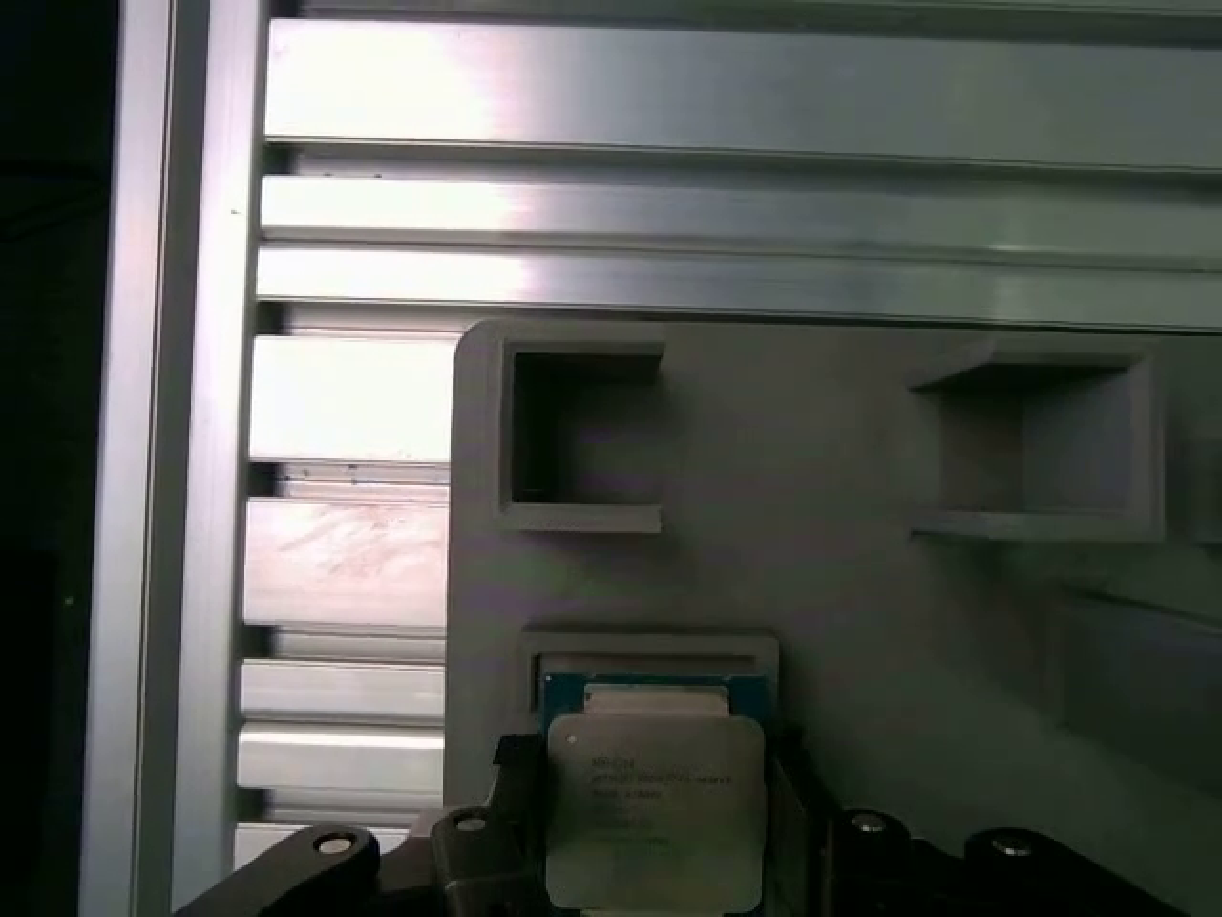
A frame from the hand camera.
Could a parallel gripper set to 20 mm close around the grey block at pixel (1051, 440)?
(A) No
(B) Yes
(A) No

I'd like the distance from the camera to the grey block at pixel (1051, 440).
(A) 79 mm
(B) 347 mm
(C) 38 mm
(D) 166 mm
(D) 166 mm

